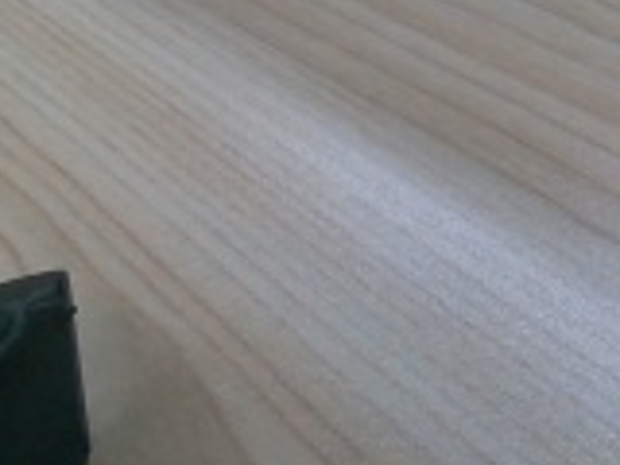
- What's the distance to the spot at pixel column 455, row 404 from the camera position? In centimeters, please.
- 10.2 centimeters
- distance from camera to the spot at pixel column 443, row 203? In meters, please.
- 0.115 meters
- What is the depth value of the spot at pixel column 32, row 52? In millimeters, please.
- 133 millimeters
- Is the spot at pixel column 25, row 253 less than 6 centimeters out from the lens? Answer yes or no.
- No
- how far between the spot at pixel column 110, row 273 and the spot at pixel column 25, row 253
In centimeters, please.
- 1.2 centimeters
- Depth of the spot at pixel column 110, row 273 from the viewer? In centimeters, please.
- 11.4 centimeters
